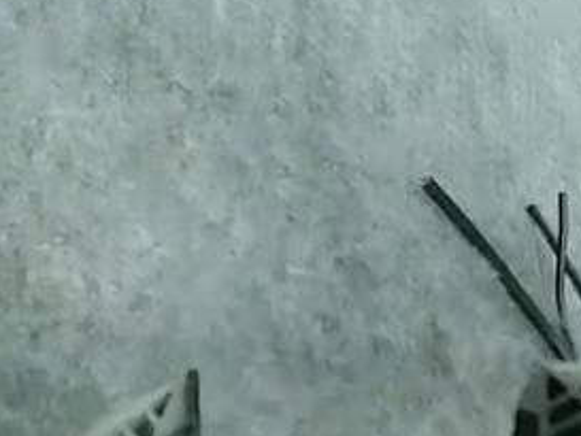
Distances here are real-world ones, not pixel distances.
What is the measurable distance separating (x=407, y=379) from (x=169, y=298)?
9.5 centimetres

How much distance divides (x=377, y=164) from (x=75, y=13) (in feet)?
0.41

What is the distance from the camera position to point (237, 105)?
288 millimetres

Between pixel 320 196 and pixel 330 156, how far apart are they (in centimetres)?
1.8

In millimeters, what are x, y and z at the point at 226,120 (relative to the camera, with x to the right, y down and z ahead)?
(-19, -29, 281)

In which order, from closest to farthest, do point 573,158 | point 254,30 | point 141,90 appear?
point 141,90
point 254,30
point 573,158

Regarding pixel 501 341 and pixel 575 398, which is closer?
pixel 575 398

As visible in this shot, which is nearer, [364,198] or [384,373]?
[384,373]

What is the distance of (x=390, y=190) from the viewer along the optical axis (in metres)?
0.33

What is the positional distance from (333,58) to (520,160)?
12.4 cm

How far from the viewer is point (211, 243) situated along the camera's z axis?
25.7cm

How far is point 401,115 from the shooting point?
0.36m

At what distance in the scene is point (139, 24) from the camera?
0.883ft

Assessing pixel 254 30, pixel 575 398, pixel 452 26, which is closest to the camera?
pixel 575 398

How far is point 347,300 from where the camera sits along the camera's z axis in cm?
29.1

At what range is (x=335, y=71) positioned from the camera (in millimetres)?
336

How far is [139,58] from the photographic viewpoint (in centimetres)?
26.4

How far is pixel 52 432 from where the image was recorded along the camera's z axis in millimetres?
200

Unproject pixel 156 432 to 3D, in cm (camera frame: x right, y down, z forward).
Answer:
(-1.5, 2.3, 10.4)

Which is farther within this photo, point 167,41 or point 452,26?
point 452,26

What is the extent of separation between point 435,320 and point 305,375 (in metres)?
0.07

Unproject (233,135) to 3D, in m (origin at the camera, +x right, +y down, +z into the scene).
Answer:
(-0.017, -0.024, 0.281)

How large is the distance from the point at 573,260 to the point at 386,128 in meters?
0.13
